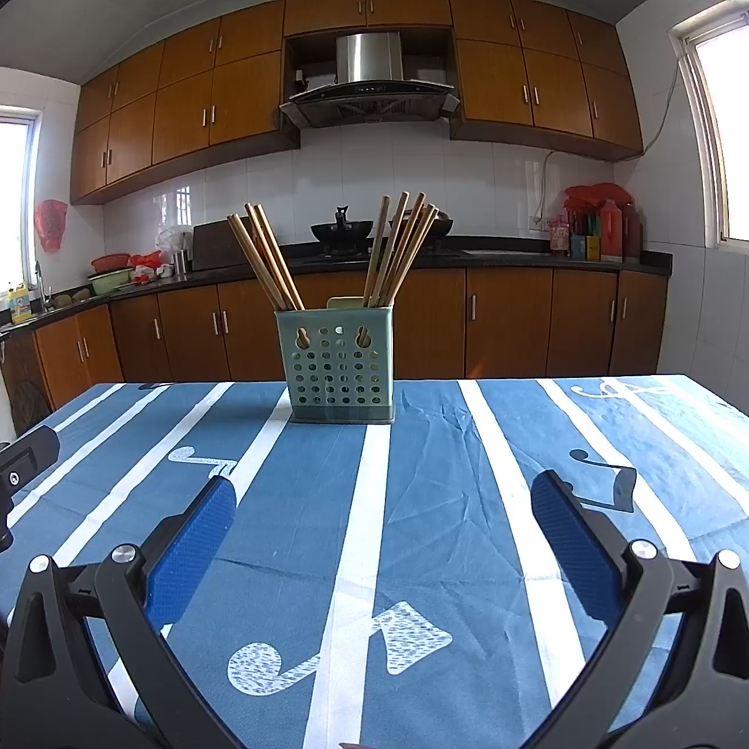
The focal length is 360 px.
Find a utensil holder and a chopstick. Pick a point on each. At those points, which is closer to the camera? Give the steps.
Utensil holder: at (341, 378), depth ≈ 41.2 cm
Chopstick: at (367, 290), depth ≈ 36.8 cm
Comparison: 36.8 < 41.2
Closer to the camera: chopstick
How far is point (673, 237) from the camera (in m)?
1.301
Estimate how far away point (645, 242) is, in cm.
156.3
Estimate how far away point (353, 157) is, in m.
1.781
